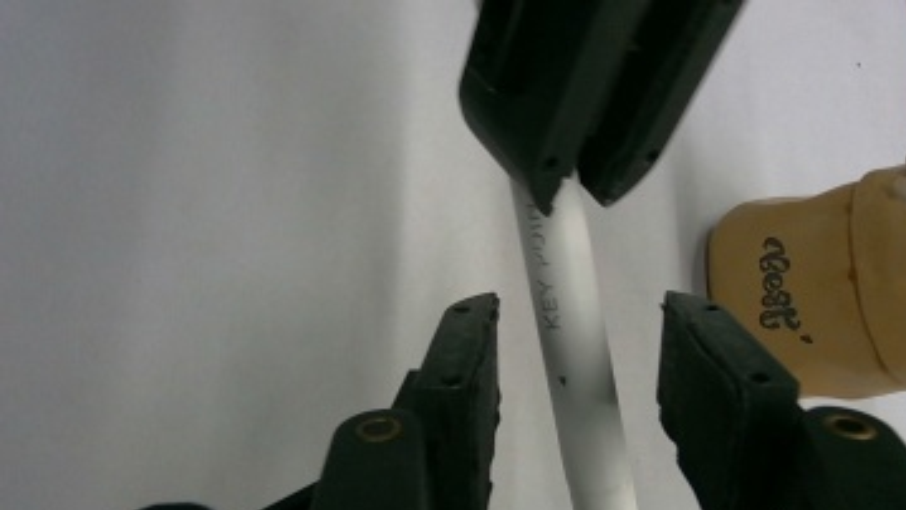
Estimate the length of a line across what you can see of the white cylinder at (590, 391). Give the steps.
Actual size ≈ 1.1 cm
Opposite edges: (554, 398), (614, 387)
Size in pixels = √((614 - 554)² + (398 - 387)²) = 61 px
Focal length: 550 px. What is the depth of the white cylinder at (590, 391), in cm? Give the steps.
Depth = focal length · actual size / size in pixels = 550 · 1.1 / 61 = 9.9 cm
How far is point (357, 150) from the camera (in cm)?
15.2
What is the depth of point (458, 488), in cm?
7.3
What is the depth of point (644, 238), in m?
0.208
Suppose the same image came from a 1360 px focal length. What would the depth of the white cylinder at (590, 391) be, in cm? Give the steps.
Depth = focal length · actual size / size in pixels = 1360 · 1.1 / 61 = 24.5 cm
